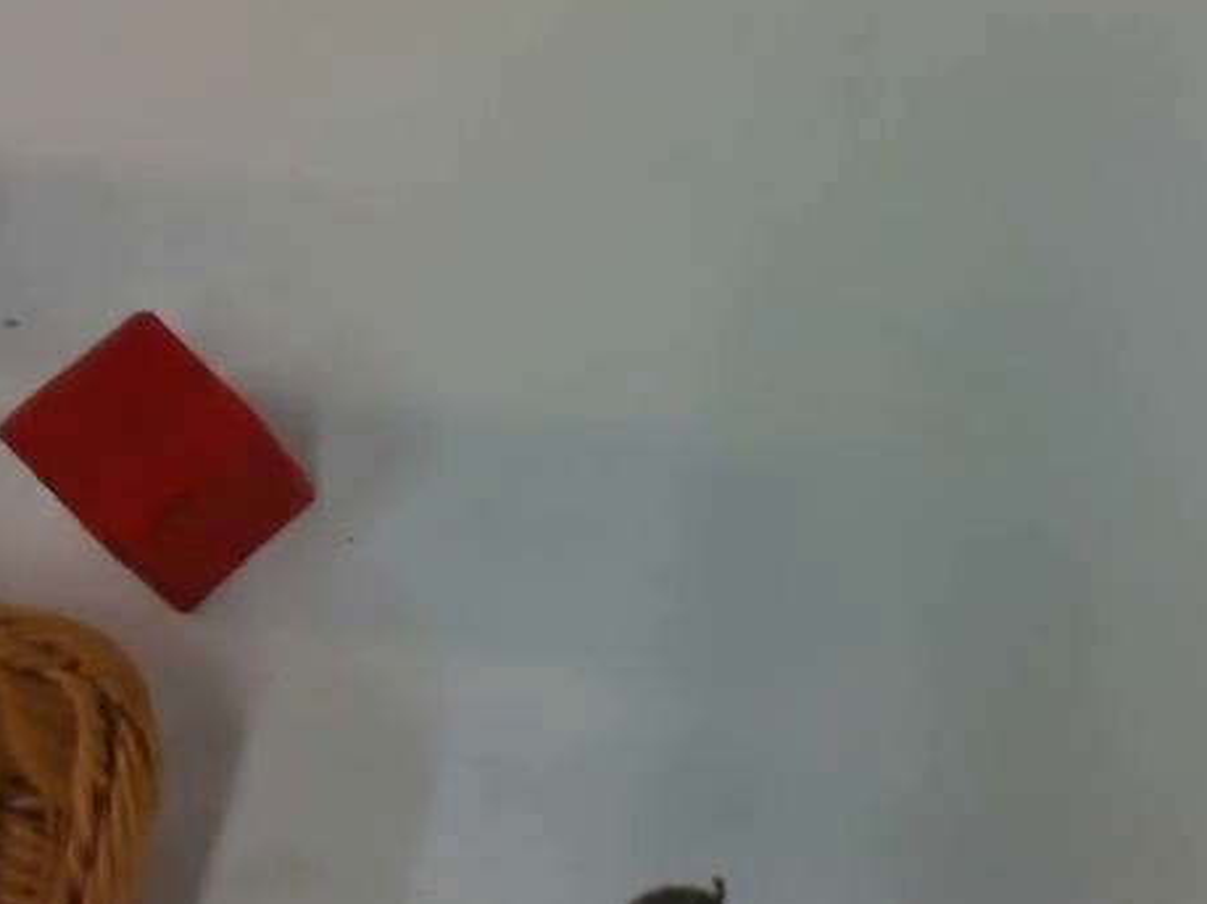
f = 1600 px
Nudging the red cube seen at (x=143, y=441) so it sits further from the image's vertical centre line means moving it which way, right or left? left
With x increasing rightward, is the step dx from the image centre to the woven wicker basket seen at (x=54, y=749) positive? no
